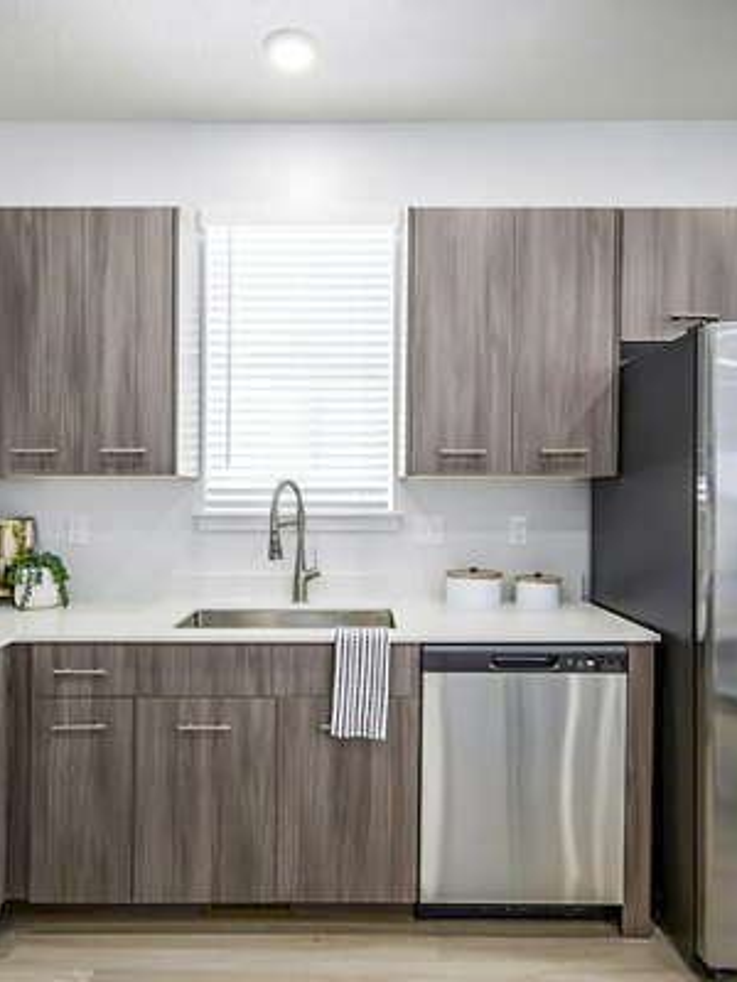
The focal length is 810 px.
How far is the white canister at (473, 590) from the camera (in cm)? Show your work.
Edges: (443, 588), (503, 588)
True span ≈ 21.6 cm
Span in the image = 503 − 443 = 60 px
Depth = focal length × true span ÷ span in the image = 810 × 21.6 ÷ 60 = 291.6 cm
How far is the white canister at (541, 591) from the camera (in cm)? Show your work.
Edges: (513, 591), (562, 591)
True span ≈ 17.4 cm
Span in the image = 562 − 513 = 49 px
Depth = focal length × true span ÷ span in the image = 810 × 17.4 ÷ 49 = 287.6 cm
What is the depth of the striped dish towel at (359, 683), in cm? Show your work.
Edges: (363, 627), (357, 739)
True span ≈ 33.0 cm
Span in the image = √((363 − 357)² + (739 − 627)²) = 112 px
Depth = focal length × true span ÷ span in the image = 810 × 33.0 ÷ 112 = 238.7 cm
